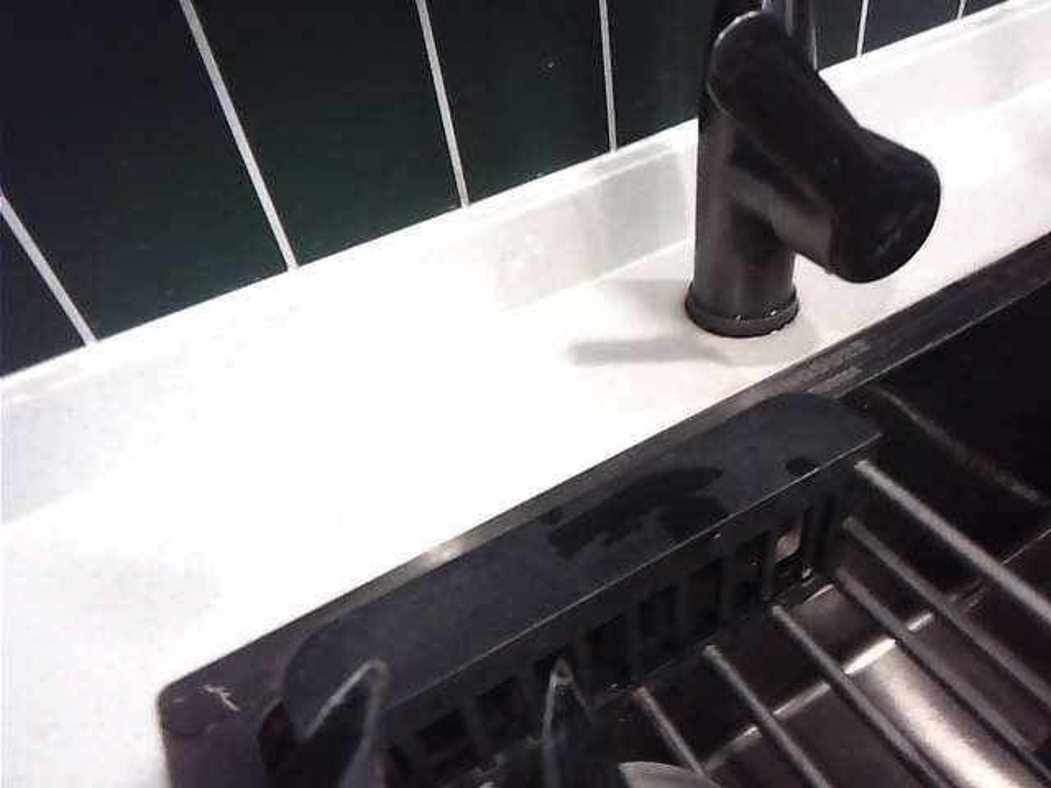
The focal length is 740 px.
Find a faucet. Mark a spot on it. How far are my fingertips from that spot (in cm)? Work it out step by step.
Where the fingertips would meet: pixel (466, 694), depth: about 9.5 cm
Faucet: pixel (793, 179), depth: about 21.9 cm
Ahead = object depth - fingertip depth = 21.9 - 9.5 = 12.4 cm
Right of the fingertips: about 8.4 cm
Down from the fingertips: about -10.1 cm
Total distance = sqrt(ahead^2 + right^2 + down^2) = sqrt(12.4^2 + 8.4^2 + (-10.1)^2) = 18.1 cm
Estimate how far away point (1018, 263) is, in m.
0.330
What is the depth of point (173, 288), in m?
0.282
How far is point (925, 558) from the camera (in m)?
0.394
